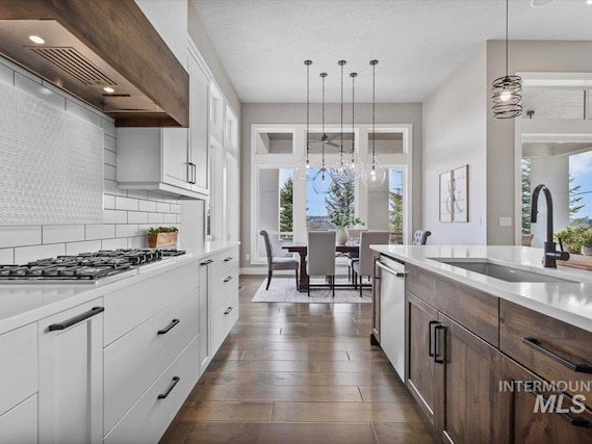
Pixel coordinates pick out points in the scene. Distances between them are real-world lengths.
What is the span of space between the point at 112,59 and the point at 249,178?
18.2 ft

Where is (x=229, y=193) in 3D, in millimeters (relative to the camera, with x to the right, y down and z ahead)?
(-1208, -510, 6370)

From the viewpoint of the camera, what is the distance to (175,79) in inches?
81.5

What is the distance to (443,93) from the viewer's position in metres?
5.92

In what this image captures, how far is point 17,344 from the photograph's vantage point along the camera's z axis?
75 centimetres

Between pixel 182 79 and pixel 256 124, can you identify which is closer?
pixel 182 79

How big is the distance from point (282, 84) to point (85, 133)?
459 cm

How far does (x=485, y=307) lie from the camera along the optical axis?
3.90 ft

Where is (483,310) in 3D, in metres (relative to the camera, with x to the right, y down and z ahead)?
(0.64, 0.30, 1.20)

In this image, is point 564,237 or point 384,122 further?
point 384,122

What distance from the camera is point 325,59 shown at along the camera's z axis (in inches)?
200

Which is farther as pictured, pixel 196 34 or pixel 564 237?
pixel 196 34

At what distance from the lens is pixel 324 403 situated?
2.06 m

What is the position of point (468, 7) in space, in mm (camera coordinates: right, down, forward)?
(1887, -2341, 3844)

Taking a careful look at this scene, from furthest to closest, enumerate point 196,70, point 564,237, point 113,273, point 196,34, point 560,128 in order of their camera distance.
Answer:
point 560,128
point 196,34
point 196,70
point 564,237
point 113,273

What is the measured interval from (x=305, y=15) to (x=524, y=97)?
10.5 ft

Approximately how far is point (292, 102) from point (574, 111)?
4462 mm

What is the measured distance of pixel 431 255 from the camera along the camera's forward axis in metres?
2.09

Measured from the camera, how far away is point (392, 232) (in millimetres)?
7169

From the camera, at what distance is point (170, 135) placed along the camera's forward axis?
2.31m

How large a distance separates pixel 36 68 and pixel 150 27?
547 millimetres

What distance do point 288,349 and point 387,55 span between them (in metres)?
4.25

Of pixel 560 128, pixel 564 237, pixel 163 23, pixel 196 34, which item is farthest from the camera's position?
pixel 560 128
